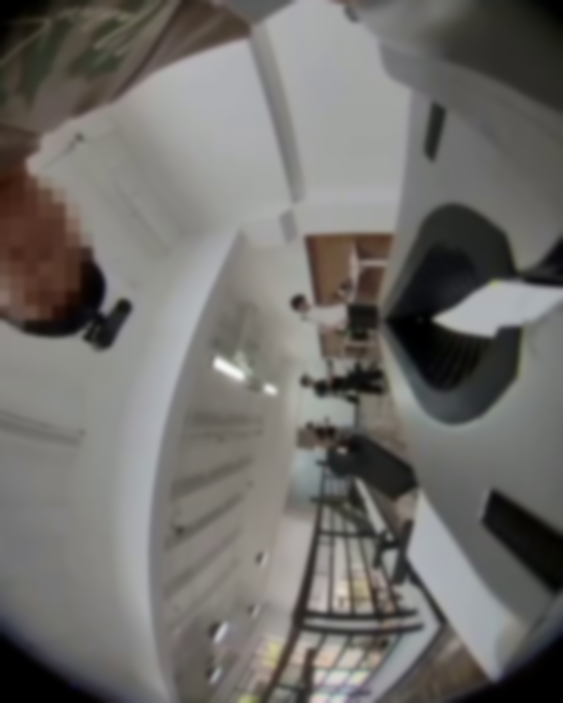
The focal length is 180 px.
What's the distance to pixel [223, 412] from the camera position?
373 centimetres.
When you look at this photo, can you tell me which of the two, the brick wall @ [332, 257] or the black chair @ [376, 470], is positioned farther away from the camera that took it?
The brick wall.
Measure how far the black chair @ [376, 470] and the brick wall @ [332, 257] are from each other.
236 centimetres.
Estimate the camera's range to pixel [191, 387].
134 centimetres.
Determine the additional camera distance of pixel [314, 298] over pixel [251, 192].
162 centimetres.
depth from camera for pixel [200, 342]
139 centimetres.
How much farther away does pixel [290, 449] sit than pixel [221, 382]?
142 centimetres.
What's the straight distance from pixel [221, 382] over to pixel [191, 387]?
235 centimetres.
